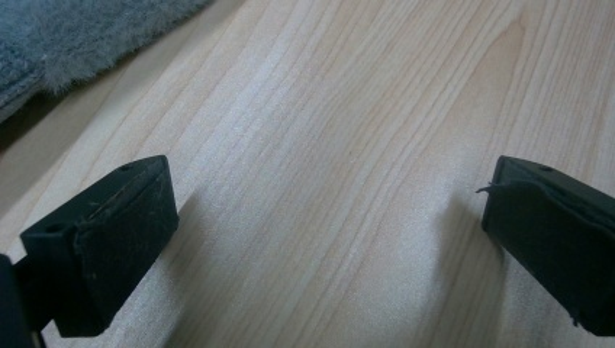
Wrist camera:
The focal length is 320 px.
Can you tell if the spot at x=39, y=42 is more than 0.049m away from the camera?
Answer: Yes.
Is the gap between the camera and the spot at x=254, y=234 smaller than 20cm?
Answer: Yes.
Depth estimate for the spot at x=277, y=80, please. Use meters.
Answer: 0.115m.
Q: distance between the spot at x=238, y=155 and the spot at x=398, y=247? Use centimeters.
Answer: 5.7cm.
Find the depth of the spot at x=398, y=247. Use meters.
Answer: 0.092m.
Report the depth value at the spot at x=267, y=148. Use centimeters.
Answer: 10.4cm.
